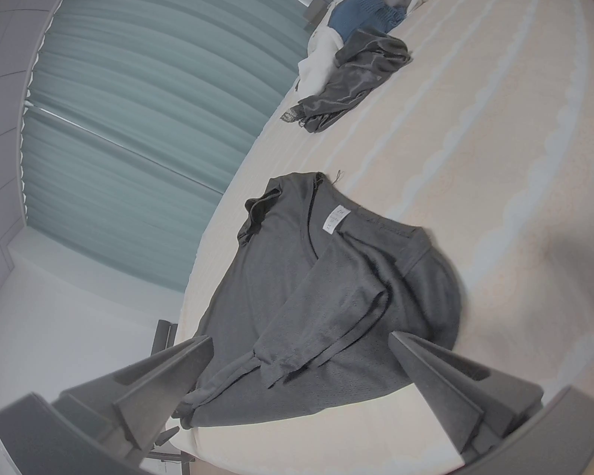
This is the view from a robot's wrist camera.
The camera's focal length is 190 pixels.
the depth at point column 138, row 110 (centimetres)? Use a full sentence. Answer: Point column 138, row 110 appears at a camera distance of 110 centimetres.
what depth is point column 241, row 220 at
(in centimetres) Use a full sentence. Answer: Along the camera's viewing axis, point column 241, row 220 is 55 centimetres out.
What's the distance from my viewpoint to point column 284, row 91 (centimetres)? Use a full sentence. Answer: From the lens, point column 284, row 91 is about 131 centimetres away.
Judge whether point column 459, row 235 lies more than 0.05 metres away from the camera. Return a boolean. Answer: True
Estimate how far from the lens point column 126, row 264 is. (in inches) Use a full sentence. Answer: Relative to the camera, point column 126, row 264 sits at a depth of 73 inches.
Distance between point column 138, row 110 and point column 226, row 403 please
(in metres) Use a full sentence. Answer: Taking depth into account, point column 138, row 110 and point column 226, row 403 are 1.93 metres apart.
